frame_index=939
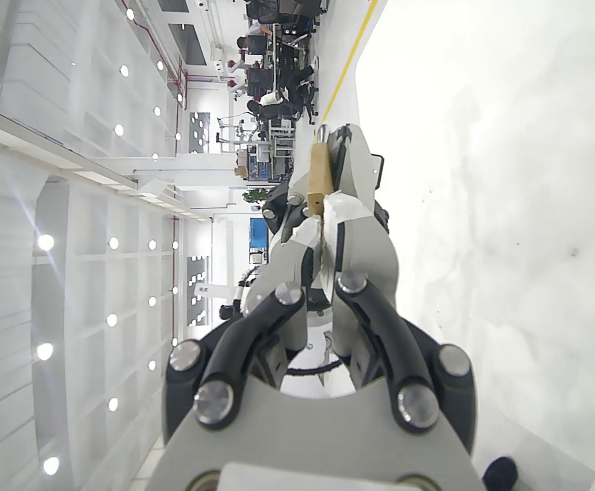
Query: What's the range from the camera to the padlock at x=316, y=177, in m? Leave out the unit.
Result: 0.13
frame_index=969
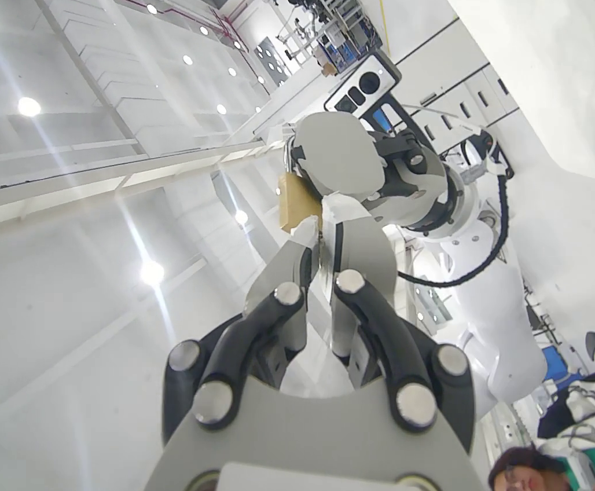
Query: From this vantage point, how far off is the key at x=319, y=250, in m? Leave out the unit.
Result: 0.12
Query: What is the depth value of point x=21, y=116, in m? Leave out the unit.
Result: 2.48
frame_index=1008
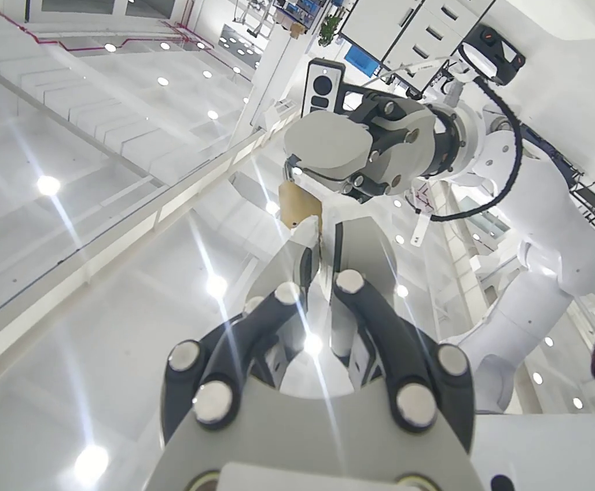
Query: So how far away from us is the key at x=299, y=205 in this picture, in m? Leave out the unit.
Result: 0.17
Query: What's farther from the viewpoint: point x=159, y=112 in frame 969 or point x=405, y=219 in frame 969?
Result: point x=159, y=112 in frame 969
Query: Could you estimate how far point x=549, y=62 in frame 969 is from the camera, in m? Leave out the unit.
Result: 0.27
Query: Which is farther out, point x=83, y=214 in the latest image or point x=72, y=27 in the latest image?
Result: point x=72, y=27 in the latest image
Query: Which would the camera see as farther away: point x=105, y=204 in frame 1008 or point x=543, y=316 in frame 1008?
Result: point x=105, y=204 in frame 1008
